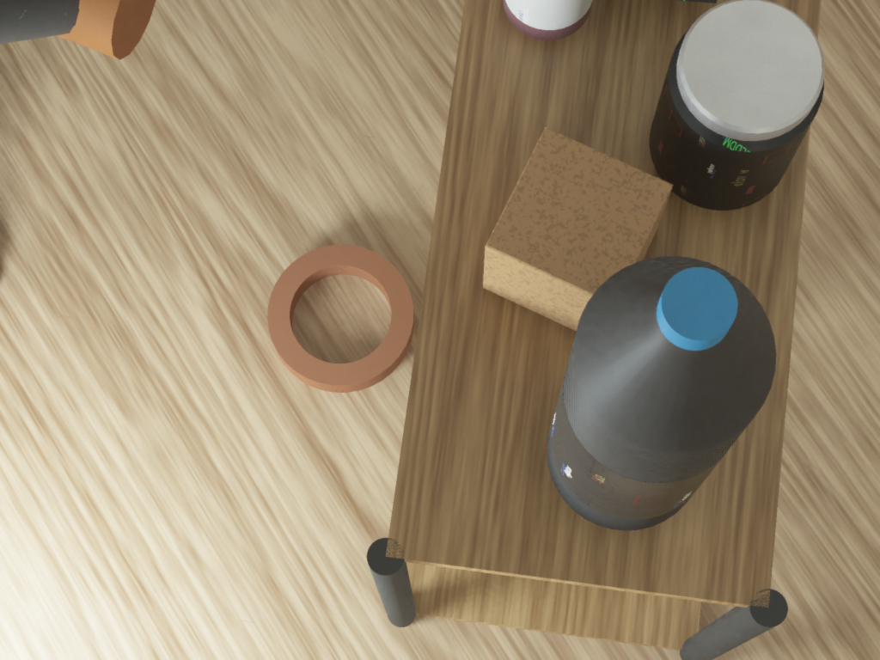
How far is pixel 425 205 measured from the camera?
1.36 meters

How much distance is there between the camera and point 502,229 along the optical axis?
3.083 feet

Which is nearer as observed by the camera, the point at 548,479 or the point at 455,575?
the point at 548,479

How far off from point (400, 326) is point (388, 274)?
0.135 ft

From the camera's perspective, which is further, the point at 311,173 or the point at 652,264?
the point at 311,173

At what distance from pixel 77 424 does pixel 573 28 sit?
506 millimetres

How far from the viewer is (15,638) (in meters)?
1.27

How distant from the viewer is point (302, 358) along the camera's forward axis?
4.268 ft

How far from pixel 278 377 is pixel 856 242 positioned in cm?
45.3

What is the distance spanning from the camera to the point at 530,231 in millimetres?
939

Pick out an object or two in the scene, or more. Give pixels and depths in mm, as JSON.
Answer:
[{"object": "jar", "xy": [736, 103], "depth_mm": 913}]

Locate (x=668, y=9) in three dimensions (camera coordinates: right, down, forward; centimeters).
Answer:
(13.8, -19.3, 106.0)

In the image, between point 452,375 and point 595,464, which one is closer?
point 595,464

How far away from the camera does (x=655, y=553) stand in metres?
0.98

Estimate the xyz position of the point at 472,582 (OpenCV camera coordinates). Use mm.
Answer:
(23, 182, 1270)

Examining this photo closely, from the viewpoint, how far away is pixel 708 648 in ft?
3.75

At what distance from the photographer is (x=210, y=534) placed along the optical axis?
1.29 meters

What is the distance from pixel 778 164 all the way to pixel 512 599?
0.44m
